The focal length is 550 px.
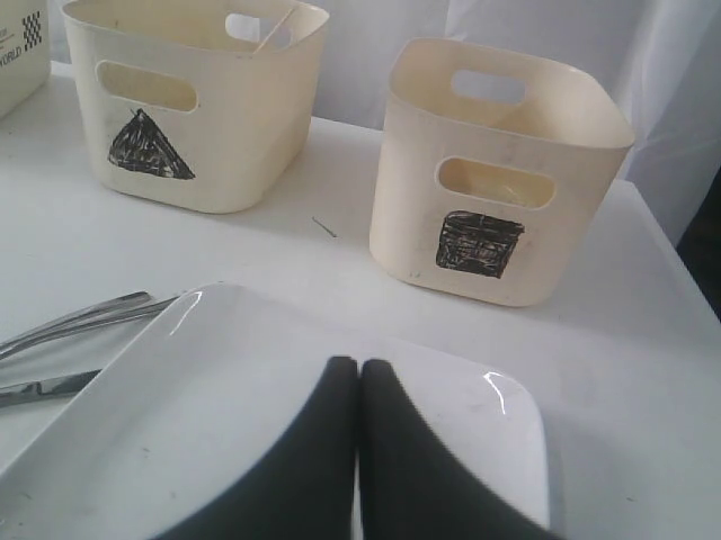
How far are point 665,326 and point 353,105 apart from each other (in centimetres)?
50.0

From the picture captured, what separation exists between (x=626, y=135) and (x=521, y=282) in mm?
128

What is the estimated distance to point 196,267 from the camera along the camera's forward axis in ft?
1.45

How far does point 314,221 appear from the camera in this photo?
0.53 m

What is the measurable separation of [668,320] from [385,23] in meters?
0.49

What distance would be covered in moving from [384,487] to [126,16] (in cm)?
58.1

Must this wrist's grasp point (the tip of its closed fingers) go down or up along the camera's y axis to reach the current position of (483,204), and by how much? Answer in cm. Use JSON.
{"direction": "up", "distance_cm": 6.3}

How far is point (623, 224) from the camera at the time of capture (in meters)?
0.61

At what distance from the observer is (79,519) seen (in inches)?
10.38

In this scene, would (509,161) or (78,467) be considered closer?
(78,467)

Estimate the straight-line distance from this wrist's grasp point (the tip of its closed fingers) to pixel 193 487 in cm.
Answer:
20.5

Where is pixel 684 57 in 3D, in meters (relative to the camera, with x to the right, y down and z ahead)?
(0.387, -0.228, 0.667)

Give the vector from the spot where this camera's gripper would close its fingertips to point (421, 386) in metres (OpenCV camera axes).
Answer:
(0.041, 0.058, 0.243)

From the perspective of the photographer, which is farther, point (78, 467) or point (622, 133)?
point (622, 133)

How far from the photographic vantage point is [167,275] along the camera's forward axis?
16.89 inches

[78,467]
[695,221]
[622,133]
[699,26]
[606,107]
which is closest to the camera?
[78,467]

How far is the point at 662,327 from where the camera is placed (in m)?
0.47

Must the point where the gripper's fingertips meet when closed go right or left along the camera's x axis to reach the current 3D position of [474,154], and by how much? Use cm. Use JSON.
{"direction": "right", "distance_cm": 7.5}

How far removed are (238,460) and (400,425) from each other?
0.24m

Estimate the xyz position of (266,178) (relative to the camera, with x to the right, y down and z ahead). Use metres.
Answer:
(-0.089, -0.068, 0.533)

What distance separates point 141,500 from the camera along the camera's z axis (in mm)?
276

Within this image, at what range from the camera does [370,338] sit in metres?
0.39

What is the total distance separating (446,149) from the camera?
363 millimetres

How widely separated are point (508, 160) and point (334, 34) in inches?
18.41

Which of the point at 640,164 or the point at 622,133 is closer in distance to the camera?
the point at 622,133

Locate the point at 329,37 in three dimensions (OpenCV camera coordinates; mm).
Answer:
(-40, -284, 747)

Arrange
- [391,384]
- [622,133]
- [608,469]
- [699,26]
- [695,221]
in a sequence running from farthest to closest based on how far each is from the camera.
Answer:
1. [695,221]
2. [699,26]
3. [622,133]
4. [608,469]
5. [391,384]
